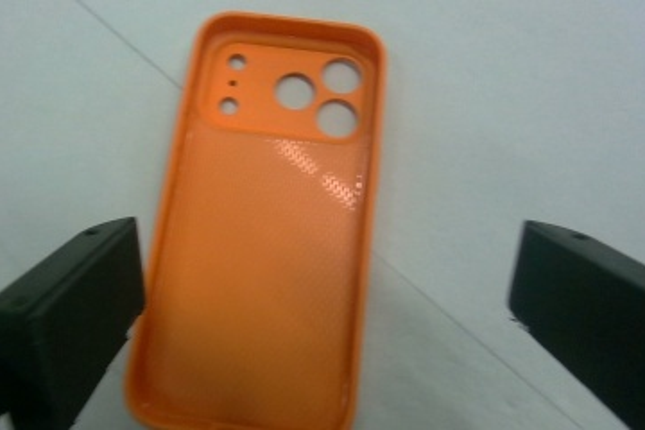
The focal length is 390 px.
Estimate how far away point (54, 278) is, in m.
0.07
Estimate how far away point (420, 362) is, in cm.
13.7
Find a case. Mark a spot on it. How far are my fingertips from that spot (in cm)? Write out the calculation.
Where the fingertips would meet: at (320, 237), depth ≈ 11.2 cm
Case: at (269, 233), depth ≈ 14.7 cm
Ahead = object depth - fingertip depth = 14.7 - 11.2 = 3.5 cm
Right of the fingertips ≈ -1.6 cm
Down from the fingertips ≈ 0.1 cm
Straight-line distance = √(ahead² + right² + down²) = √(3.5² + (-1.6)² + 0.1²) = 3.8 cm
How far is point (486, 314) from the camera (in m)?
0.14
